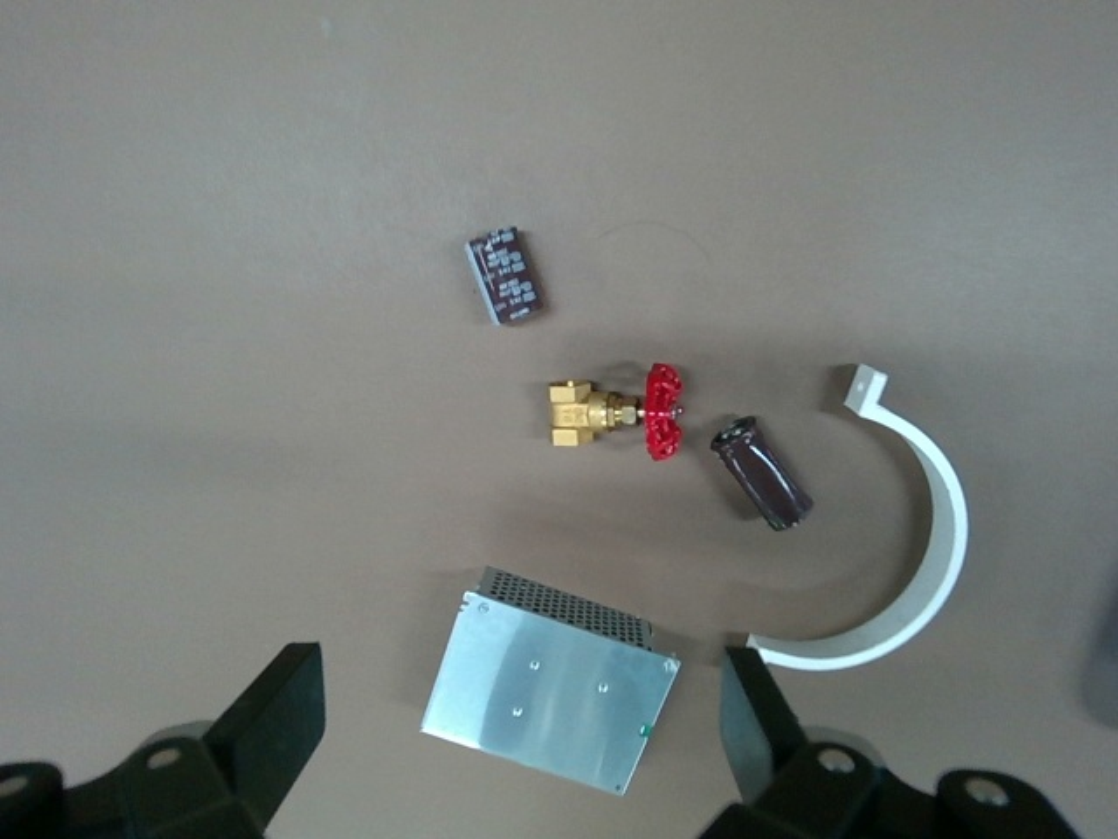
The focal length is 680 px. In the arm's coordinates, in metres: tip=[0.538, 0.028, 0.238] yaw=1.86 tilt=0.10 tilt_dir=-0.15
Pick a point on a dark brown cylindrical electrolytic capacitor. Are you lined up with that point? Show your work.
Dark brown cylindrical electrolytic capacitor: at (739, 444)
Going straight down, the gripper lands at: (564, 459)
Gap right in the image: about 0.097 m
Gap up in the image: about 0.012 m
Image right, in the arm's axes = (cos(yaw), sin(yaw)) = (cos(1.86), sin(1.86)) = (-0.285, 0.958)
Image up, in the arm's axes = (-sin(yaw), cos(yaw)) = (-0.958, -0.285)
Move = gap right * image right + gap up * image up = 0.097 * (-0.285, 0.958) + 0.012 * (-0.958, -0.285) = (-0.039, 0.090) m
Goal = tip + move = (0.538, 0.028) + (-0.039, 0.090) = (0.499, 0.118) m
Length of the move = sqrt((-0.039)^2 + 0.090^2) = 0.098 m
Lined up (within 0.02 m)? 0.098 >= 0.02, so no
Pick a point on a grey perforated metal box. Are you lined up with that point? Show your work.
Grey perforated metal box: at (552, 682)
Going straight down, the gripper lands at: (564, 459)
Gap right in the image: about -0.008 m
Gap up in the image: about -0.125 m
Image right, in the arm's axes = (cos(yaw), sin(yaw)) = (cos(1.86), sin(1.86)) = (-0.285, 0.958)
Image up, in the arm's axes = (-sin(yaw), cos(yaw)) = (-0.958, -0.285)
Move = gap right * image right + gap up * image up = -0.008 * (-0.285, 0.958) + (-0.125) * (-0.958, -0.285) = (0.122, 0.028) m
Goal = tip + move = (0.538, 0.028) + (0.122, 0.028) = (0.660, 0.056) m
Length of the move = sqrt(0.122^2 + 0.028^2) = 0.125 m
Lined up (within 0.02 m)? 0.125 >= 0.02, so no
